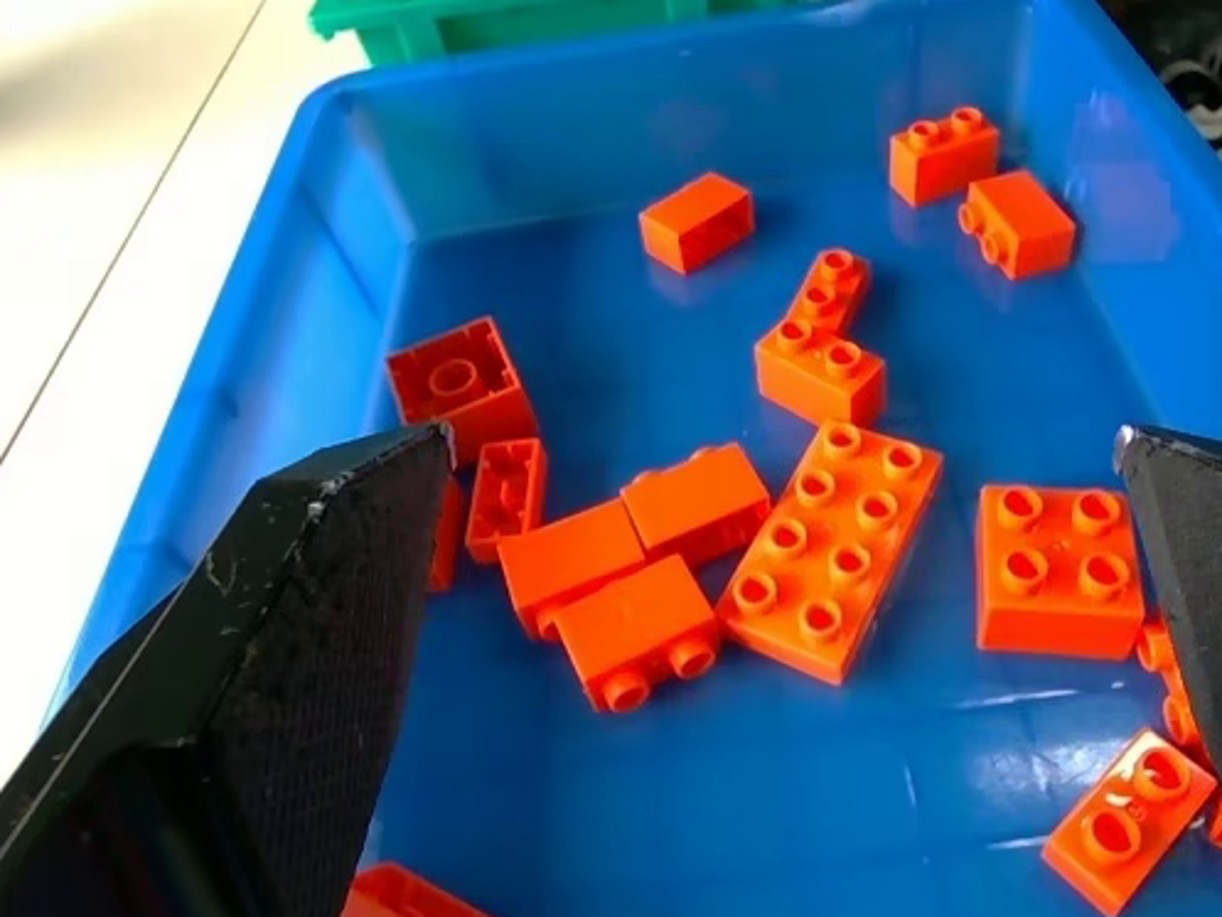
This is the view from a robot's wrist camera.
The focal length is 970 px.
Question: Does a 3 inches opening suffice to grasp the orange brick located at column 815, row 574 across its width? True or false?
Answer: True.

Question: If I'm looking through this camera, how far away is the orange brick located at column 815, row 574? (in inches) Just the number.
Answer: 8.1

